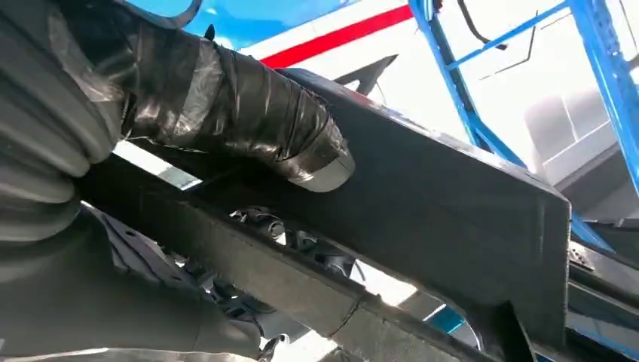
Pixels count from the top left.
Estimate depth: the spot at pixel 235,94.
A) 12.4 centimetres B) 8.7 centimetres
B)
